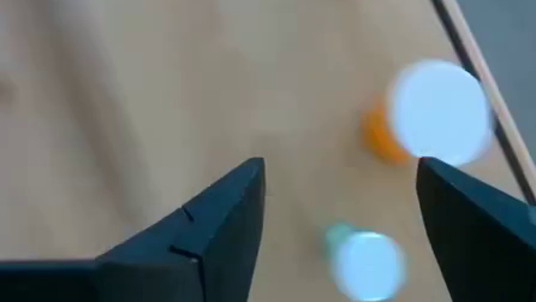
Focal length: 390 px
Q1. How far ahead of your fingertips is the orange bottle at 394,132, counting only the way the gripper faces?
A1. 59 millimetres

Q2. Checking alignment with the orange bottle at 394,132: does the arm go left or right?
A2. right

